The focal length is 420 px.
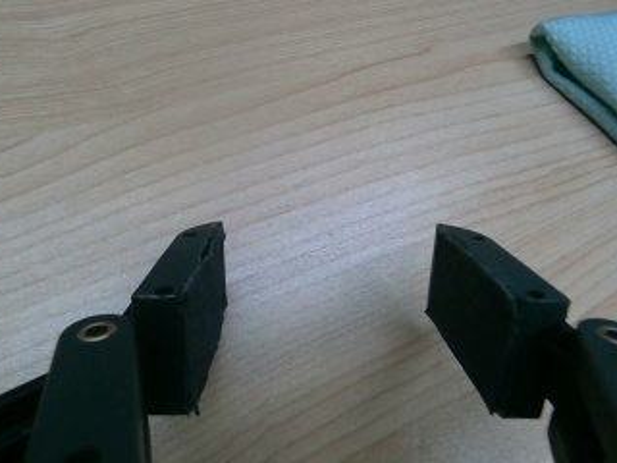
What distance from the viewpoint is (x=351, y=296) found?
0.374 feet

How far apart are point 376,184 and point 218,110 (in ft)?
0.20

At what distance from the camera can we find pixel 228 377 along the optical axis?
3.85 inches

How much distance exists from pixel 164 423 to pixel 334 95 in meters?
0.12

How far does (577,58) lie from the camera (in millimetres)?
169

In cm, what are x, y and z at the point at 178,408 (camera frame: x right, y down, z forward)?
(-2.2, 3.0, 7.0)

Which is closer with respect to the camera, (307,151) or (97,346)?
(97,346)

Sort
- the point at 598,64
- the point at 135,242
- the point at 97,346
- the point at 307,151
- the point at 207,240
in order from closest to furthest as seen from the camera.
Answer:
the point at 97,346, the point at 207,240, the point at 135,242, the point at 307,151, the point at 598,64

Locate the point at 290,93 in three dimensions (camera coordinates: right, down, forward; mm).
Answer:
(-7, -51, 154)

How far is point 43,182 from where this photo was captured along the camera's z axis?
118 mm

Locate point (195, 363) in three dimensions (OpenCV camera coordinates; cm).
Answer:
(-2.0, 2.3, 7.2)

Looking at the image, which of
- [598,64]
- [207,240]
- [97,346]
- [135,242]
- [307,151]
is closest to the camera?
[97,346]

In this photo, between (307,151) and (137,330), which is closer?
(137,330)

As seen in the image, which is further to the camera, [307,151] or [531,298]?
[307,151]

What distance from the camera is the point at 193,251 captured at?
8.0 cm

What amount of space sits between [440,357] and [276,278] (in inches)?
1.84

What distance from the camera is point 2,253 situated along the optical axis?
0.345 feet

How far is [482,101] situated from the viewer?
0.547 ft

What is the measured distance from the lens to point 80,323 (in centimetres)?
6.5

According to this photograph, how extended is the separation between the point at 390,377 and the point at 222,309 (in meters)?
0.04

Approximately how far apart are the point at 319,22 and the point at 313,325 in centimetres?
13.6

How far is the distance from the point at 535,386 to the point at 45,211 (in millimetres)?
123

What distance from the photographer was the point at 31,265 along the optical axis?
105 millimetres
